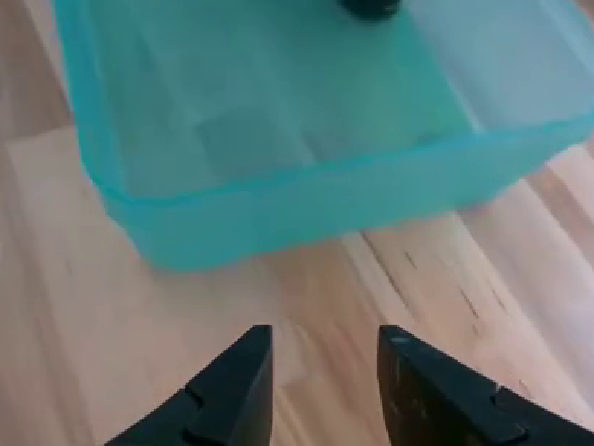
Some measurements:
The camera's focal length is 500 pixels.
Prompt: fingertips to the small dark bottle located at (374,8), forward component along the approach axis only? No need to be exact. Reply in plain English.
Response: Something like 0.20 m.

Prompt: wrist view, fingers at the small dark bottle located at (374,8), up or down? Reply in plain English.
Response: Move the hand up.

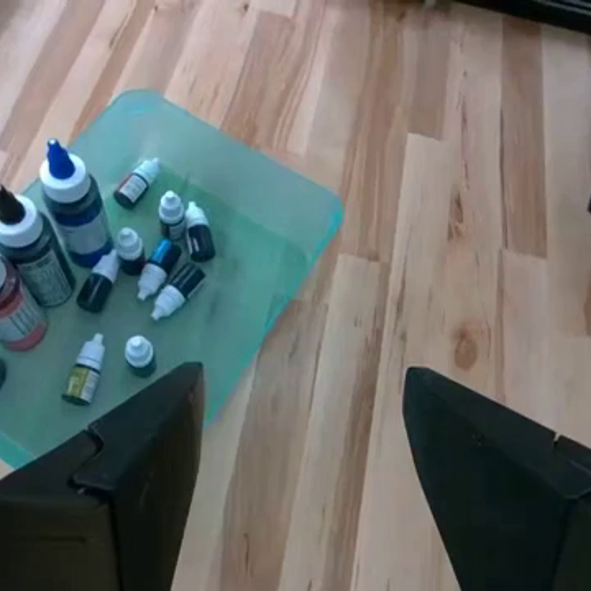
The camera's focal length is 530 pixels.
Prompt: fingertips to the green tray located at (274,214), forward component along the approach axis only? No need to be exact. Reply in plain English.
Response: Something like 0.34 m.

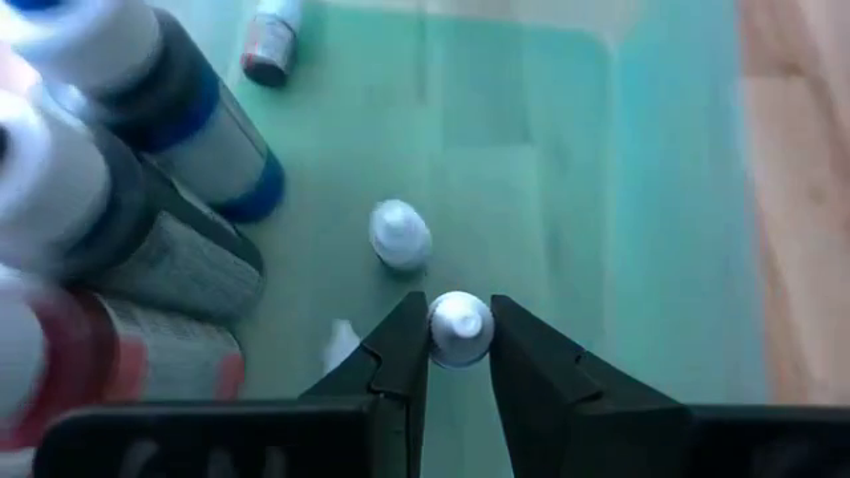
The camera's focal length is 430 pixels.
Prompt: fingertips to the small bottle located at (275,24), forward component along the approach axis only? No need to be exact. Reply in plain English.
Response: Something like 0.11 m.

